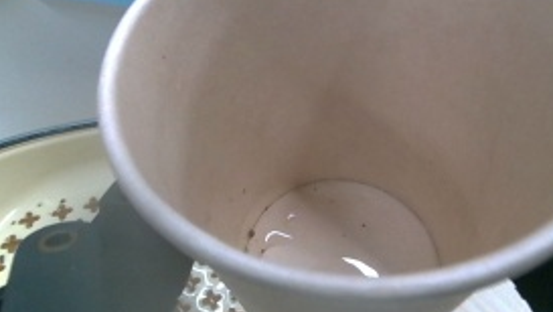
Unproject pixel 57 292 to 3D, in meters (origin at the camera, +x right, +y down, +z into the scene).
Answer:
(-0.028, 0.017, 0.058)

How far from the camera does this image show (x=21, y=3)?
0.573 feet

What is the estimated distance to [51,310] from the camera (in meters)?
0.056

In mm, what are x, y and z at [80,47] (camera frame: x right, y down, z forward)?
(-87, -49, 197)

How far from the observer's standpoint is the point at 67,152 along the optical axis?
7.65 inches

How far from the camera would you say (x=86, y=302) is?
0.057 meters

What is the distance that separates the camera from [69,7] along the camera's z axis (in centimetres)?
17.9

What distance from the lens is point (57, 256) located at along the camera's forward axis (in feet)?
0.208

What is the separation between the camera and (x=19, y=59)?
20.1 cm

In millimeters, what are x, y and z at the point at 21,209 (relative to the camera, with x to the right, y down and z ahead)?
(-107, 22, 192)

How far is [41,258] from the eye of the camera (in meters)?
0.063

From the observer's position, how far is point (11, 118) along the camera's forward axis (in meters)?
0.238
